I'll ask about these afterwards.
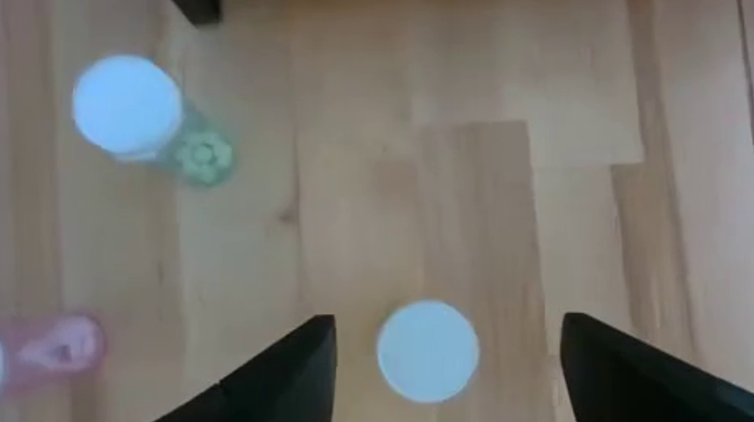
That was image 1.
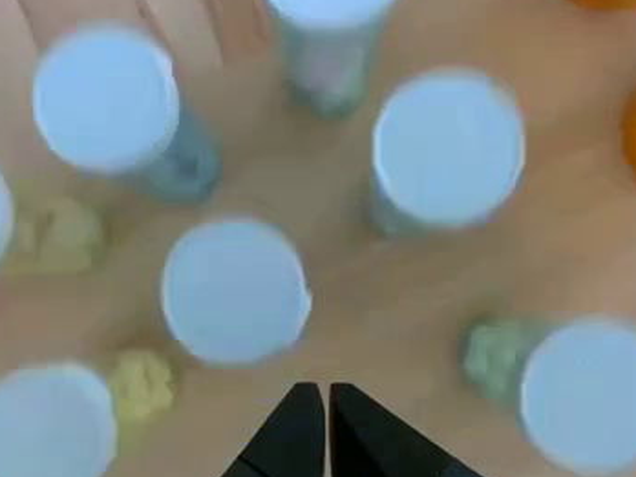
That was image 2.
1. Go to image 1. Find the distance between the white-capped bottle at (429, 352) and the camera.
roughly 14.0 centimetres
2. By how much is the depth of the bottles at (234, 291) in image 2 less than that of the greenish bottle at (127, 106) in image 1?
3.1 centimetres
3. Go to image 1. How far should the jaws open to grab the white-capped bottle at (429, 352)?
roughly 2.7 centimetres
